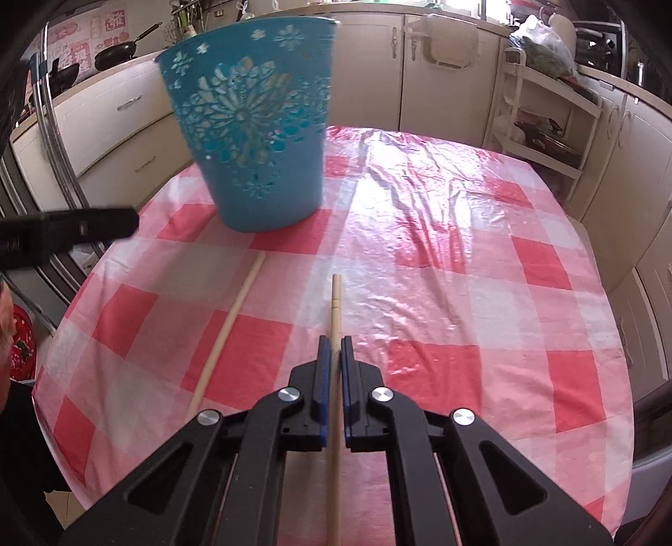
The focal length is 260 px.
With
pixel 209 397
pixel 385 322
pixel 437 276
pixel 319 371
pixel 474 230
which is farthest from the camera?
pixel 474 230

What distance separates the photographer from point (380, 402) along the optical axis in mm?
75

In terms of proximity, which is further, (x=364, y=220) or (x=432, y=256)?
(x=364, y=220)

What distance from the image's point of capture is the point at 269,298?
0.520ft

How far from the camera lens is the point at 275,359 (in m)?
0.132

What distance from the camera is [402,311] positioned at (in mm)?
150

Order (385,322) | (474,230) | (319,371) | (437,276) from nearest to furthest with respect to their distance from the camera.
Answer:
1. (319,371)
2. (385,322)
3. (437,276)
4. (474,230)

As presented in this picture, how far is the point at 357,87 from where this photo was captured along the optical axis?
832mm

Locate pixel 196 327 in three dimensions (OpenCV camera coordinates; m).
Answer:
(-0.088, 0.029, 0.144)

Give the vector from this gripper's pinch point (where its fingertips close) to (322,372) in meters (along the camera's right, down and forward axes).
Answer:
(-0.006, -0.002, -0.036)

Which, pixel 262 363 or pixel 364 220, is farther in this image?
pixel 364 220

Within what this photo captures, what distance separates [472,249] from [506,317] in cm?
6.2

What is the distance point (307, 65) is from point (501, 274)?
0.192 meters

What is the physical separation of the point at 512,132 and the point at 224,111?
89.3 cm

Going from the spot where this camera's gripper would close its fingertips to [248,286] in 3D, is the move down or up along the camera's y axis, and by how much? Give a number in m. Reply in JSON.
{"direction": "up", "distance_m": 0.033}

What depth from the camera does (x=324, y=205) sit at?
22.0 cm

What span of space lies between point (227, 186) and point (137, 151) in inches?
46.61

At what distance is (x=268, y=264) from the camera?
6.99 inches

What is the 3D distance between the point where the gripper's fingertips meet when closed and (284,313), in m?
0.043

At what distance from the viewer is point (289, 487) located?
88 millimetres

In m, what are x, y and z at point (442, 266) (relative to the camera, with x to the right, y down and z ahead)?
(0.075, -0.011, 0.171)

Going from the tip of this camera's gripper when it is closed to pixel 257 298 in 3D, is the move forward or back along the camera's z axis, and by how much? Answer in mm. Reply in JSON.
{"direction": "forward", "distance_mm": 29}

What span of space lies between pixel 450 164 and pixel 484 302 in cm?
20.7

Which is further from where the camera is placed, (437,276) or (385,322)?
(437,276)

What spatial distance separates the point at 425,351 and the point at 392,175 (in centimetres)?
19.2

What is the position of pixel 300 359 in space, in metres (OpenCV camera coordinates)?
(-0.019, 0.042, 0.132)

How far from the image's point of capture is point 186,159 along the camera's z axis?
3.817ft
